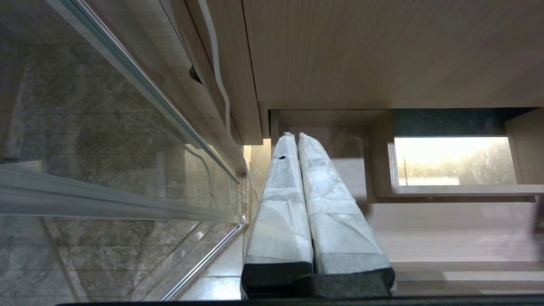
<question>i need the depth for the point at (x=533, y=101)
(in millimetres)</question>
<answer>546</answer>
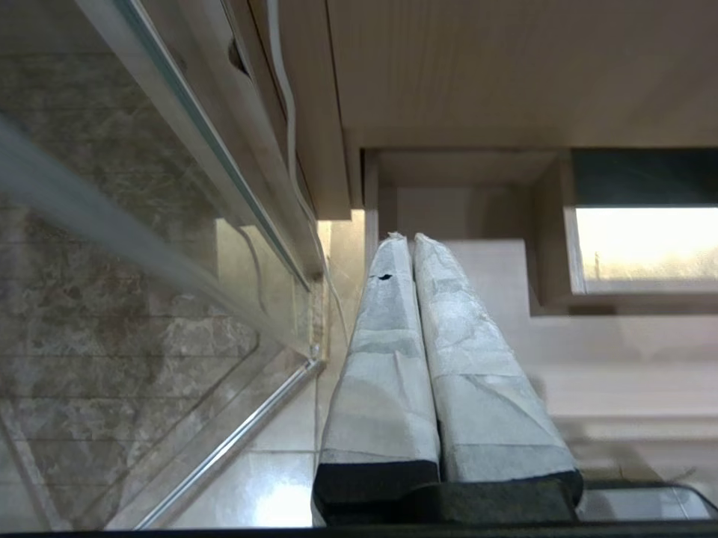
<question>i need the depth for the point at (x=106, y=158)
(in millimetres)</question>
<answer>252</answer>
